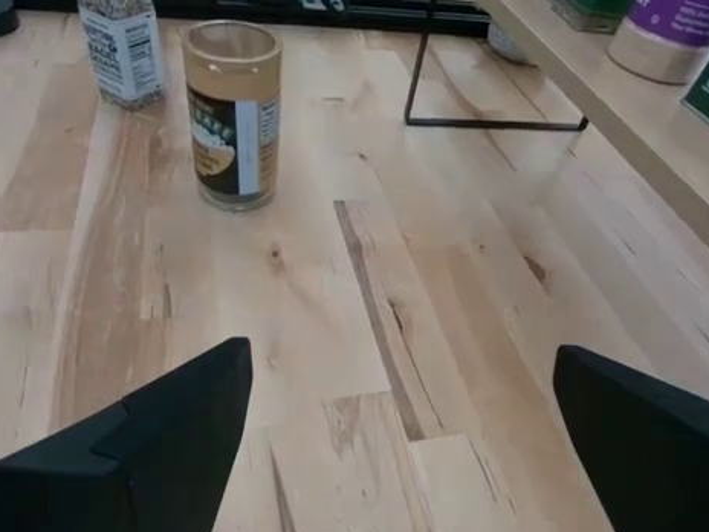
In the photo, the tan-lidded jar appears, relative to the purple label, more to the left.
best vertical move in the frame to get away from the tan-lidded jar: down
